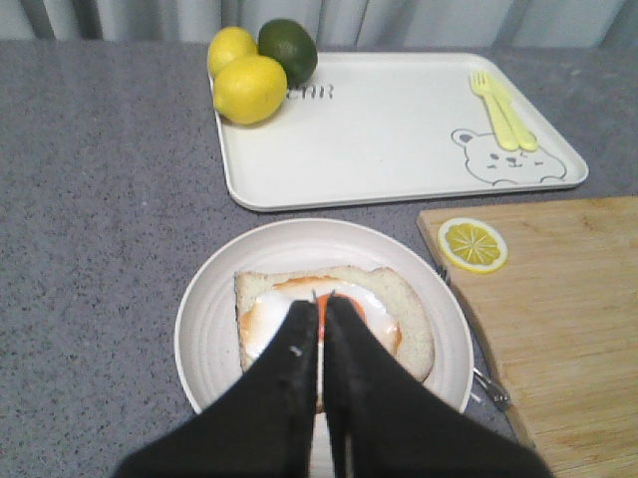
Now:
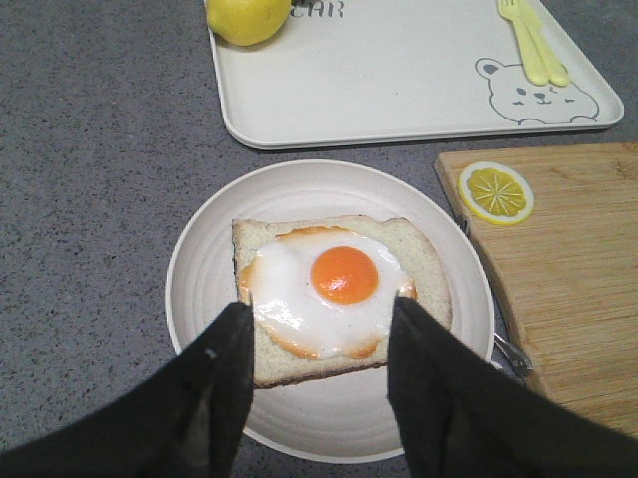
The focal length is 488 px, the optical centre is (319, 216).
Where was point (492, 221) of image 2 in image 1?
[470, 270]
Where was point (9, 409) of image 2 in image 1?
[30, 444]
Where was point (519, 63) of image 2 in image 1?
[491, 132]
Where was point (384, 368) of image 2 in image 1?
hidden
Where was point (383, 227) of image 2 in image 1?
[370, 276]
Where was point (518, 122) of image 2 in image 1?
[492, 183]
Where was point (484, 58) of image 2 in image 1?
[460, 129]
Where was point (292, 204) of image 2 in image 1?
[288, 258]
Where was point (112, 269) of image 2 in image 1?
[125, 318]
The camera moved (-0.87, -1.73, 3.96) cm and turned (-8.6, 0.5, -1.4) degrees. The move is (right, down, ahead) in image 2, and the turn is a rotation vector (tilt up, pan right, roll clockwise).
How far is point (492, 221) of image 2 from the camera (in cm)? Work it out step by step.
In image 1: (470, 270)
Lens distortion: small
Without the rotation = (470, 270) rotated by (8.6, -0.5, 1.4) degrees = (464, 200)
Shift in x = 464 - 492 = -28 px
Pixels from centre = 464 - 319 = 145 px
Depth = (focal length * move right - pixels from centre * move ahead) / shift = (488 * (-0.87) - 145 * 3.96) / (-28) = (-424.56 - 574.2) / (-28) = -998.76 / (-28) = 35.7 cm
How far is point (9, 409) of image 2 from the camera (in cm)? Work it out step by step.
In image 1: (30, 444)
Lens distortion: small
Without the rotation = (30, 444) rotated by (8.6, -0.5, 1.4) degrees = (36, 354)
Shift in y = 354 - 409 = -55 px
Pixels from centre = 354 - 216 = 138 px
Depth = (focal length * move down - pixels from centre * move ahead) / shift = (488 * (-1.73) - 138 * 3.96) / (-55) = (-844.24 - 546.48) / (-55) = -1390.72 / (-55) = 25.3 cm
